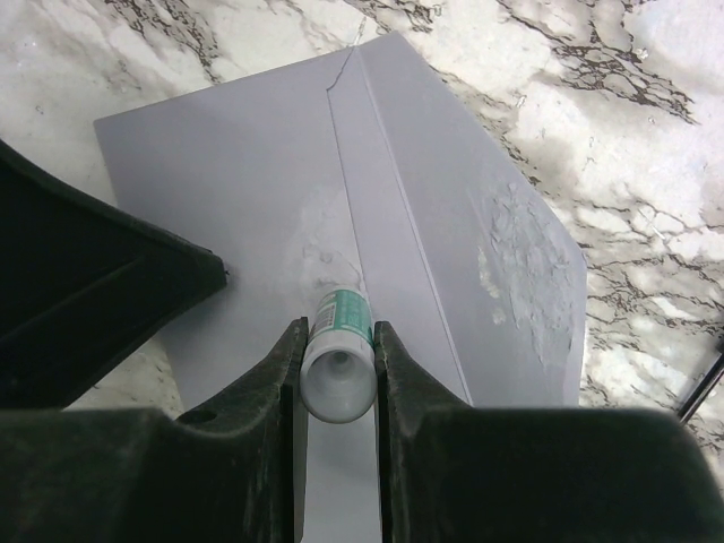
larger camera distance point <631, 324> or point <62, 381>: point <631, 324>
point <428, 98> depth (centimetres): 19
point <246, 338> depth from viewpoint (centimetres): 18
